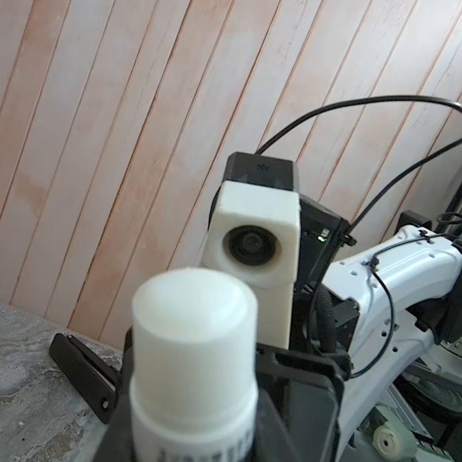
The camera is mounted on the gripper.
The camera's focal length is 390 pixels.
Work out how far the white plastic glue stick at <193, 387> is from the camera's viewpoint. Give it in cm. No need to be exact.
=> 7 centimeters from the camera.
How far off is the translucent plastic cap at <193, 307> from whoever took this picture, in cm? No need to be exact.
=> Depth: 7 centimeters.
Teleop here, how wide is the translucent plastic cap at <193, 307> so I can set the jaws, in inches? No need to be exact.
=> About 1 inch across.
